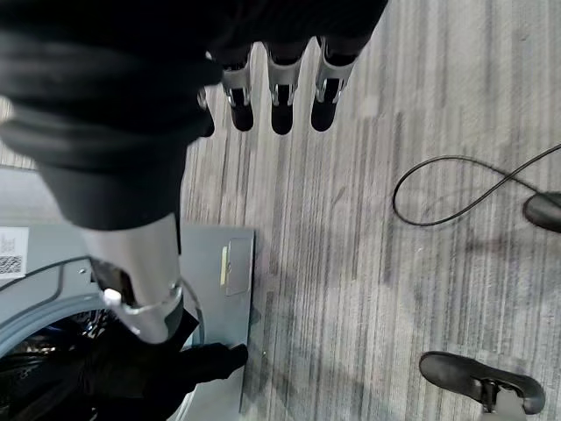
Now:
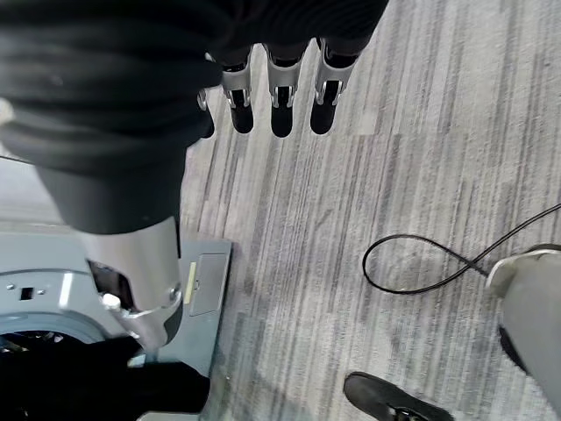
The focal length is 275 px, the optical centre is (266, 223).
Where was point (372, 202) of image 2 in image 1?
[382, 175]
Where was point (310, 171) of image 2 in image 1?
[322, 155]
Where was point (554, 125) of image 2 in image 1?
[536, 89]
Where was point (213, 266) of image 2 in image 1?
[240, 251]
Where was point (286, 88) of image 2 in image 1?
on the gripper
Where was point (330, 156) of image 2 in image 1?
[339, 139]
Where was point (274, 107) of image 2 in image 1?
on the gripper
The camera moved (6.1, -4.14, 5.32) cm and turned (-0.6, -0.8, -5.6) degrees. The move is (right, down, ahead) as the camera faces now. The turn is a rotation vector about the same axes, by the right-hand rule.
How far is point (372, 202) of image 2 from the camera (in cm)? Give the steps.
In image 1: (382, 175)
Lens distortion: small
Without the rotation = (382, 175) rotated by (0.6, 0.8, 5.6) degrees = (391, 184)
Parallax in x = 391 − 372 = 19 px
Pixels from centre = 391 − 266 = 125 px
Depth = (focal length × move right − pixels from centre × move ahead) ÷ parallax = (275 × 6.1 − 125 × 5.32) ÷ 19 = (1677.5 − 665) ÷ 19 = 1012.5 ÷ 19 = 53.3 cm
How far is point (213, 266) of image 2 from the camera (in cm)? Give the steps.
In image 1: (240, 251)
Lens distortion: small
Without the rotation = (240, 251) rotated by (0.6, 0.8, 5.6) degrees = (241, 246)
Parallax in x = 241 − 213 = 28 px
Pixels from centre = 241 − 266 = -25 px
Depth = (focal length × move right − pixels from centre × move ahead) ÷ parallax = (275 × 6.1 − (-25) × 5.32) ÷ 28 = (1677.5 − (-133)) ÷ 28 = 1810.5 ÷ 28 = 64.7 cm
